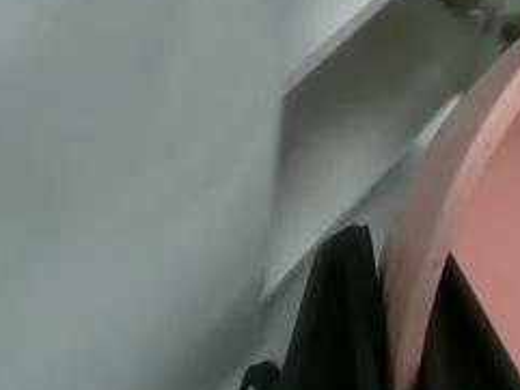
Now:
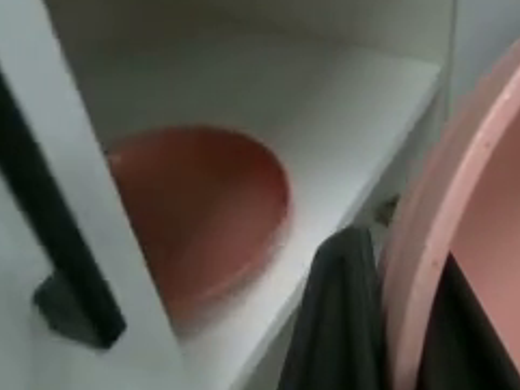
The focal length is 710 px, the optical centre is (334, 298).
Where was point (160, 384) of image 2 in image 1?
out of view
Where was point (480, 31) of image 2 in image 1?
out of view
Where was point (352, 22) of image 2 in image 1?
out of view
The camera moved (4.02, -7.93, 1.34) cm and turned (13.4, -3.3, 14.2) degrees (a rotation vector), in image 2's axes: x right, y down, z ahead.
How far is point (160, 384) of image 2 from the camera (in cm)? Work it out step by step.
In image 1: out of view, so can't triangulate
Depth ≈ 28.6 cm
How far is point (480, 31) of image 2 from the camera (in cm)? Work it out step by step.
In image 1: out of view, so can't triangulate
Depth ≈ 53.4 cm
